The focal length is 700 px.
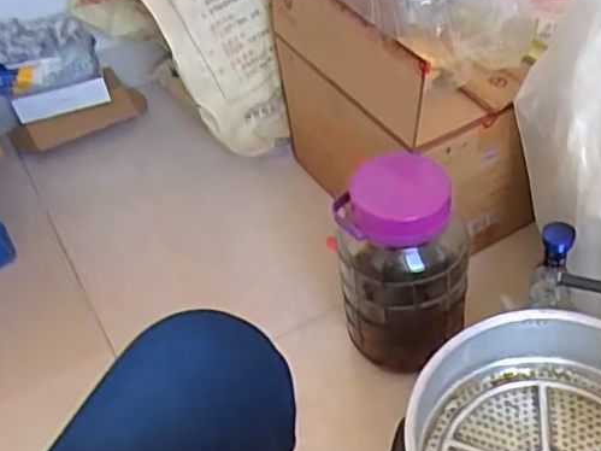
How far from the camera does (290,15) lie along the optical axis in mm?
1107

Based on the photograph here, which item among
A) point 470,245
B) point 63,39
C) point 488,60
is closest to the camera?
point 488,60

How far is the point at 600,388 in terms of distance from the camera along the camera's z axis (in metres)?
0.845

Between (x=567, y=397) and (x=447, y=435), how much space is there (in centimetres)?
16.3

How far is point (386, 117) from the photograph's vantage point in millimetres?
1064

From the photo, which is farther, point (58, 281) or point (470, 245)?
point (58, 281)

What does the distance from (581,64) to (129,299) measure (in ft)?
2.740

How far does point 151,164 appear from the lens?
1.469m

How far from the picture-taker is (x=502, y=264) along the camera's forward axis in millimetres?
1204

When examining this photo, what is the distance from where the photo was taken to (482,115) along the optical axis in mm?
1018

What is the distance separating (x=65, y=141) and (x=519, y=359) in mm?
1061

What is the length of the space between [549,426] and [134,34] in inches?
45.85

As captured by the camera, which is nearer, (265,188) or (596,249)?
(596,249)

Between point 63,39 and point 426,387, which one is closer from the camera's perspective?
point 426,387

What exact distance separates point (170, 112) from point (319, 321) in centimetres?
68.7

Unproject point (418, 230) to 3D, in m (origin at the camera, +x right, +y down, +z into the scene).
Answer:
(0.147, 0.007, 0.853)

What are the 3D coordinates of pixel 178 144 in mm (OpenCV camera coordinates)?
(-238, -162, 1473)

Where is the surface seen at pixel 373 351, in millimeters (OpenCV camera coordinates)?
(109, 183, 1004)

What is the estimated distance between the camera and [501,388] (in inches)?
34.35

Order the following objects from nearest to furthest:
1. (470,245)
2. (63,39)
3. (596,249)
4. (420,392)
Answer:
(420,392), (596,249), (470,245), (63,39)

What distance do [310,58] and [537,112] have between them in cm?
41.0

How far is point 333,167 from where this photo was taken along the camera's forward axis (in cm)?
129.1

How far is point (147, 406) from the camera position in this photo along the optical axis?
0.516 m
